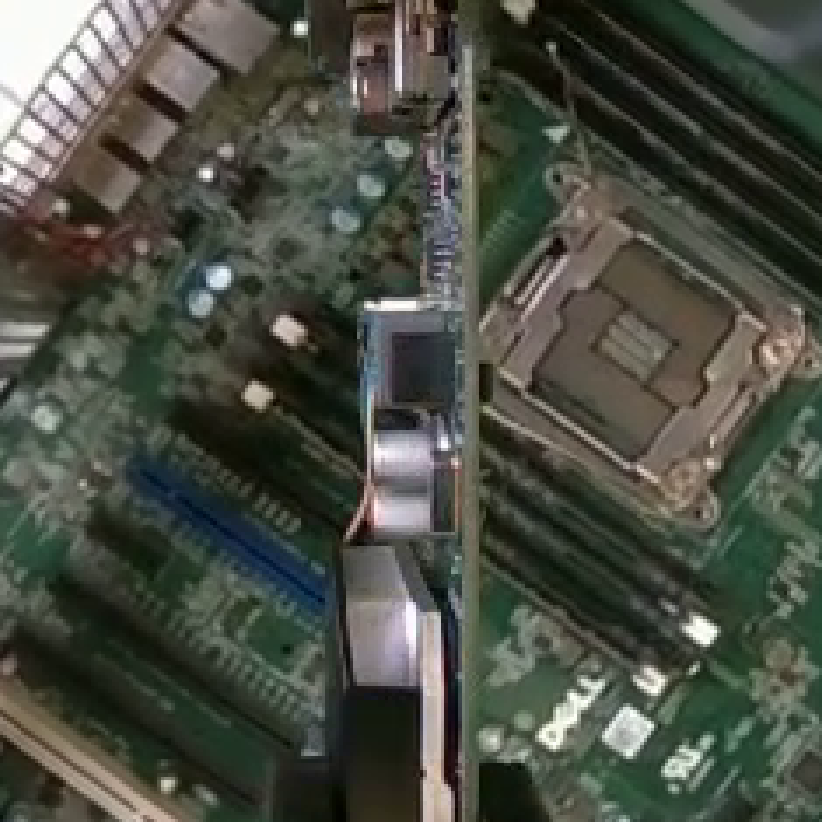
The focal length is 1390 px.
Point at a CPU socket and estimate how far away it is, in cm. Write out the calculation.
Location: (638, 348)
Edge pixels: (523, 270), (748, 425)
Apparent span = sqrt((748 - 523)^2 + (425 - 270)^2) = 273 px
Real span: about 8.1 cm
Depth = focal length * real span / apparent span = 1390 * 8.1 / 273 = 41.2 cm
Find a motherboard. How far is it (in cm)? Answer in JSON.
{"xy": [802, 424], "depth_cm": 41.2}
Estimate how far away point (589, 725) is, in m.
0.41
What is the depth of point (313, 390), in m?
0.41
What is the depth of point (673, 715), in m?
0.41
